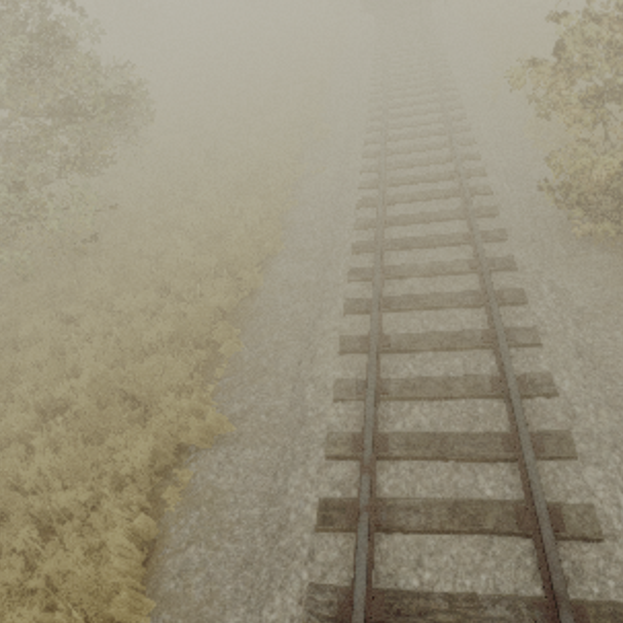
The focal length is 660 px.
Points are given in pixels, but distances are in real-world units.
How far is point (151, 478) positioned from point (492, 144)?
11333 mm

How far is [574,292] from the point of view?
10.0 meters

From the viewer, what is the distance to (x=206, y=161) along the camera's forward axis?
18119 millimetres

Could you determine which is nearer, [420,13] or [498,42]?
[498,42]

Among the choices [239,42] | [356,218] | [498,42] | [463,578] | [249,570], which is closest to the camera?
[463,578]

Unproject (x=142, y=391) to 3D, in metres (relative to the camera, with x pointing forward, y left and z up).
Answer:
(9.31, 2.49, -1.19)

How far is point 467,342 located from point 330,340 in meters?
1.81

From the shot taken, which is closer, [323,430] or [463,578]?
[463,578]

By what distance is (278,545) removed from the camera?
6.30 meters

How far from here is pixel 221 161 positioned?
63.6ft

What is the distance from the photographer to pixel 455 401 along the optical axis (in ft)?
25.9

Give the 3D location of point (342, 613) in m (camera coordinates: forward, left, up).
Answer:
(5.47, -0.24, -2.56)

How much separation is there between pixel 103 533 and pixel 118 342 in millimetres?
4848

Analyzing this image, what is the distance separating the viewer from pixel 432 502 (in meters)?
6.49

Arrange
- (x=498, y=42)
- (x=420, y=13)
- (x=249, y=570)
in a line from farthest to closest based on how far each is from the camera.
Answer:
(x=420, y=13) → (x=498, y=42) → (x=249, y=570)

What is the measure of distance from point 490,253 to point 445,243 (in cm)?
77

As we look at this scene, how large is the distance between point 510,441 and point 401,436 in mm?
1095

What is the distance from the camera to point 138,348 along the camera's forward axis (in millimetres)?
10463

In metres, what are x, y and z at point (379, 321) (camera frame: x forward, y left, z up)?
(9.50, -0.89, -0.18)

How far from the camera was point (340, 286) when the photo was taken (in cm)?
1073

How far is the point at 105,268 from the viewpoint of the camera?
13.6 metres

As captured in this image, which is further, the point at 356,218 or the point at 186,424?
the point at 356,218
